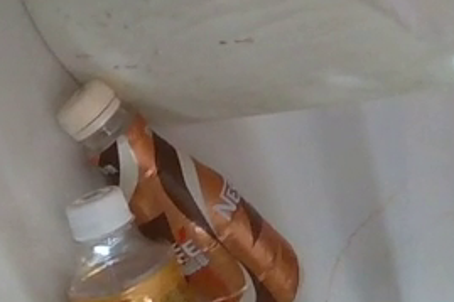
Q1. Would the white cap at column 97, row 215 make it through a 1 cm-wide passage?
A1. Nope.

